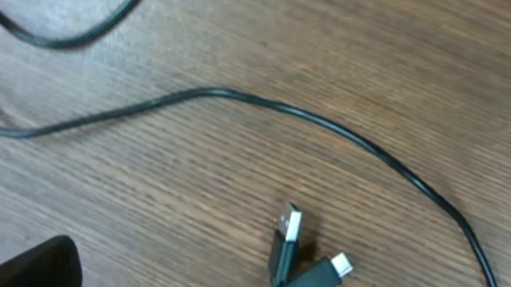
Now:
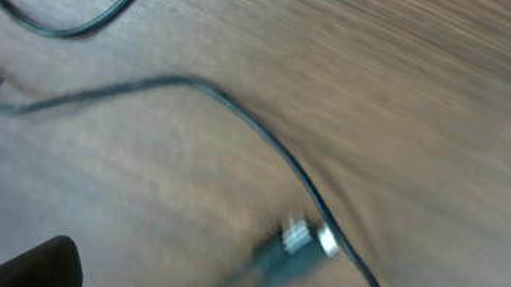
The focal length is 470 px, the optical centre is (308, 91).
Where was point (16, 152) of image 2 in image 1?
[3, 168]
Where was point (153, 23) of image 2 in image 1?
[151, 31]
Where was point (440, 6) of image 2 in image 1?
[434, 6]
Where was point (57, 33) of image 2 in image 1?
[51, 43]
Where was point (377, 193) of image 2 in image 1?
[381, 196]
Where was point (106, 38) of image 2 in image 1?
[102, 47]
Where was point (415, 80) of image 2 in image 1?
[413, 78]
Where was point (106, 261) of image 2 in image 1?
[95, 284]
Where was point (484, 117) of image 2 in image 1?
[483, 113]
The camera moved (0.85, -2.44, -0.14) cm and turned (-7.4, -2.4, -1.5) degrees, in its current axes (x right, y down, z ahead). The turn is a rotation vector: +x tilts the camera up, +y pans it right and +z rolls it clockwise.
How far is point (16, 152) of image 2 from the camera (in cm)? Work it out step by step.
Same point in image 1: (3, 168)
Lens distortion: small
With the camera's turn undone = (3, 168) rotated by (7.4, 2.4, 1.5) degrees = (32, 98)
Shift in y = 98 − 152 = -54 px
Pixels from centre = 98 − 91 = 7 px
Depth = (focal length × move down − pixels from centre × move ahead) ÷ shift = (470 × (-2.44) − 7 × (-0.14)) ÷ (-54) = (-1146.8 − (-0.98)) ÷ (-54) = -1145.82 ÷ (-54) = 21.2 cm
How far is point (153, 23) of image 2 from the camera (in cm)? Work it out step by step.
Same point in image 1: (151, 31)
Lens distortion: small
With the camera's turn undone = (151, 31) rotated by (7.4, 2.4, 1.5) degrees = (171, -35)
Shift in y = -35 − 23 = -58 px
Pixels from centre = -35 − 91 = -126 px
Depth = (focal length × move down − pixels from centre × move ahead) ÷ shift = (470 × (-2.44) − (-126) × (-0.14)) ÷ (-58) = (-1146.8 − 17.64) ÷ (-58) = -1164.44 ÷ (-58) = 20.1 cm
